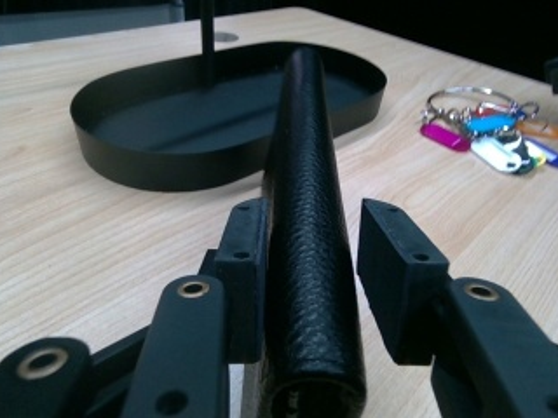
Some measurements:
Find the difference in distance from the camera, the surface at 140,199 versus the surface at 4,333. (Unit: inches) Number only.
3.1
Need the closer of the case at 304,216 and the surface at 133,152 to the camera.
case at 304,216
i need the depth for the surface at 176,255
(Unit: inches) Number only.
8.3
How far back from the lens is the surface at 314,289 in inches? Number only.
3.3
